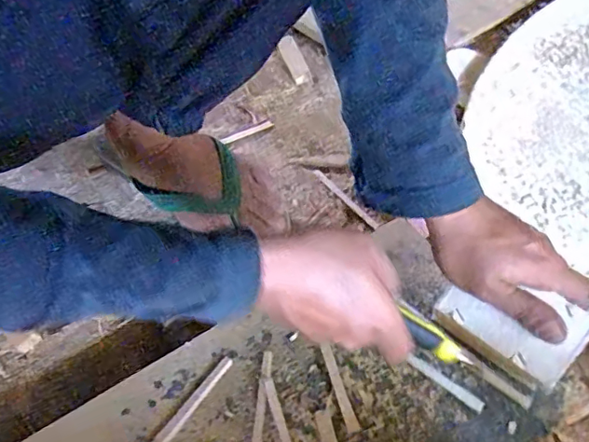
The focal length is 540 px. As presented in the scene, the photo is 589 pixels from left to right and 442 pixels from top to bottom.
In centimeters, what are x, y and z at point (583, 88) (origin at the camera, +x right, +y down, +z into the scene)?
(32.9, -15.1, 63.9)

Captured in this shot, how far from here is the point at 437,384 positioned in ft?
1.394

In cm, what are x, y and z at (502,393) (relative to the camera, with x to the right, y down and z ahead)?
(16.2, 13.5, 42.3)

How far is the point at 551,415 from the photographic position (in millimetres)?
418

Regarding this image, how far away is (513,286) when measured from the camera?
0.392 metres

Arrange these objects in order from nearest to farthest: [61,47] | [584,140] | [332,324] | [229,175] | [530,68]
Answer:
[332,324] < [61,47] < [229,175] < [584,140] < [530,68]

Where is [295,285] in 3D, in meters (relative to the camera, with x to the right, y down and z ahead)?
(0.001, 0.038, 0.312)

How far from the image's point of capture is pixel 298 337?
0.440 metres

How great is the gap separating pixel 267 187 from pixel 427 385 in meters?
0.236

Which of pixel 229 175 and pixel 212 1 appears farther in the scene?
pixel 229 175

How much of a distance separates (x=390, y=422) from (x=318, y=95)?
16.14 inches

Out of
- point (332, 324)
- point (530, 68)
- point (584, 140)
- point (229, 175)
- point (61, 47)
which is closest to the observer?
point (332, 324)

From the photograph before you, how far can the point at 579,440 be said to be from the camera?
42.3 cm

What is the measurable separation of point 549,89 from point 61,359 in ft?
1.918

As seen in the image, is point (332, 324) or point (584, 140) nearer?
point (332, 324)

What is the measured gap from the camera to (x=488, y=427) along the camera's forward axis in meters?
0.407

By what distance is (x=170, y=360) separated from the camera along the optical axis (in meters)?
0.421

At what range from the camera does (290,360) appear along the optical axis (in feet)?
1.407

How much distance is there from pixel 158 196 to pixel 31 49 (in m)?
0.158

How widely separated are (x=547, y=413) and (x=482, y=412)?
51 mm

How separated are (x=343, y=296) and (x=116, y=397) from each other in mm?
199

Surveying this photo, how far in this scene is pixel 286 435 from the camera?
389mm

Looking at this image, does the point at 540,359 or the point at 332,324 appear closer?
the point at 332,324
